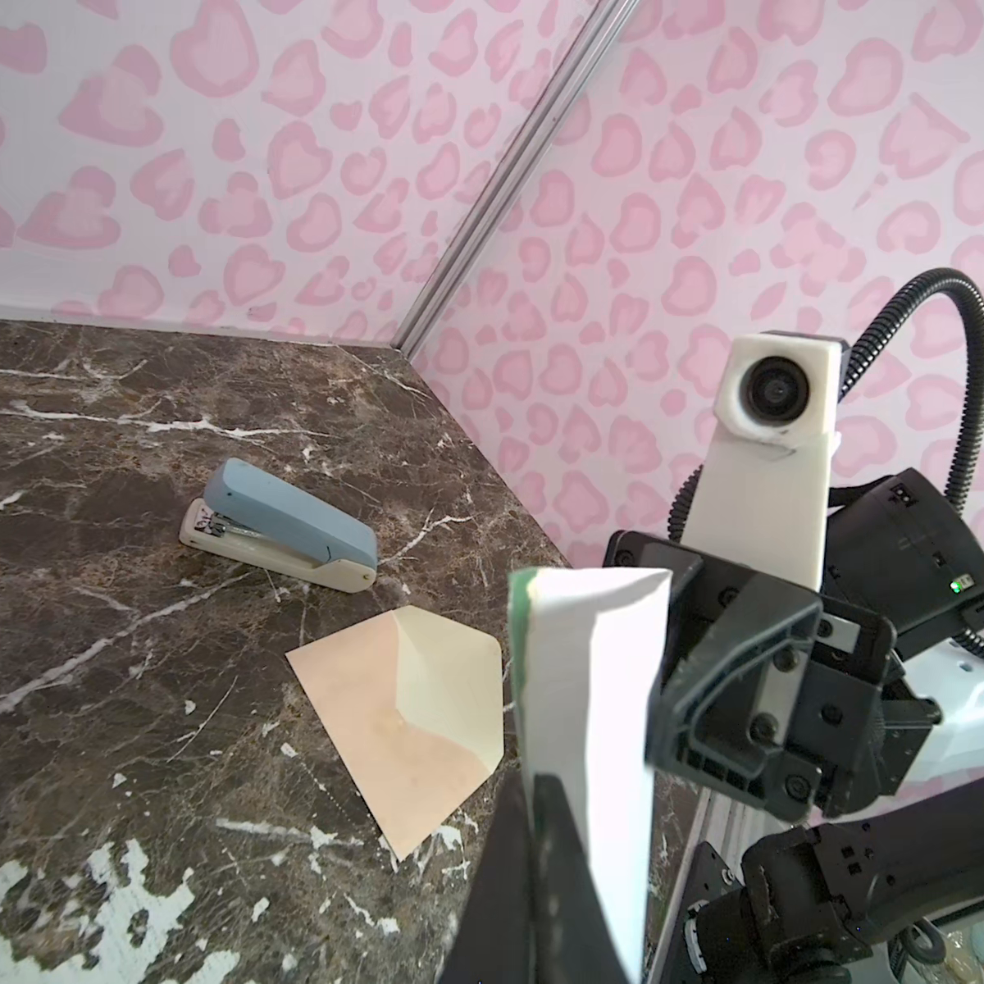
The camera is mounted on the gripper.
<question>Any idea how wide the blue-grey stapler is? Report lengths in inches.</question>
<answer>2.7 inches</answer>
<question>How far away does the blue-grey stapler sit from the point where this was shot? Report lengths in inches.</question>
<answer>16.6 inches</answer>
